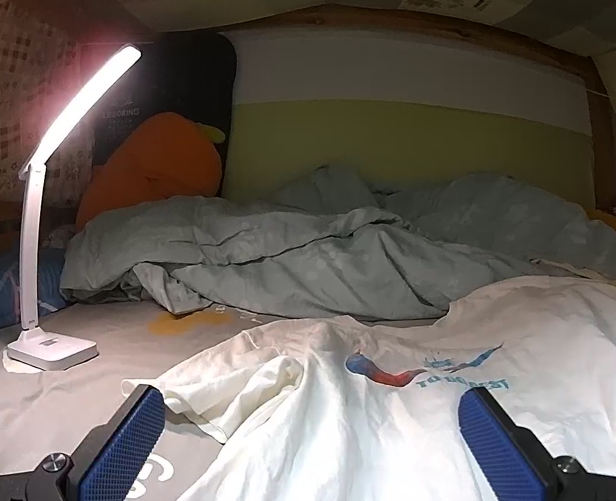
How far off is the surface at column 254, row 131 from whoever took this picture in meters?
1.111
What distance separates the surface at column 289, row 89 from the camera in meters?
1.093
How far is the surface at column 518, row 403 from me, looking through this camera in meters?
0.258
